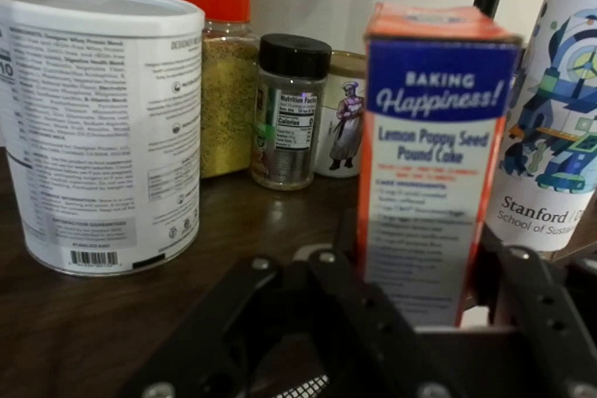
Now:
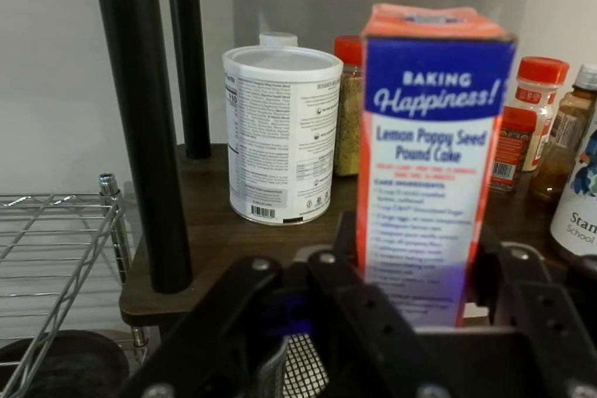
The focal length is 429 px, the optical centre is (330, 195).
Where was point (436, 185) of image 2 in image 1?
moved
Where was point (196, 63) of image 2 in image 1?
out of view
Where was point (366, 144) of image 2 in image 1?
moved
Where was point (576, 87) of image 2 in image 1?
hidden
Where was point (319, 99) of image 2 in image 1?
[176, 67]
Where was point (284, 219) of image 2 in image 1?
[135, 263]
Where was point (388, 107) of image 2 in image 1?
moved
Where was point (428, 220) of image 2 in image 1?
moved
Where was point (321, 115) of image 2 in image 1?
[181, 94]
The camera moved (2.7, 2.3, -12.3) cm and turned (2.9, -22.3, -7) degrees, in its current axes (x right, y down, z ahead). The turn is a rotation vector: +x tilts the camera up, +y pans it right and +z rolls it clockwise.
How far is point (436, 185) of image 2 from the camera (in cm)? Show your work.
In image 1: it moved, so can't triangulate
Depth ≈ 11.9 cm
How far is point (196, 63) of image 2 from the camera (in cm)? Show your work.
In image 1: out of view, so can't triangulate
Depth ≈ 45.8 cm
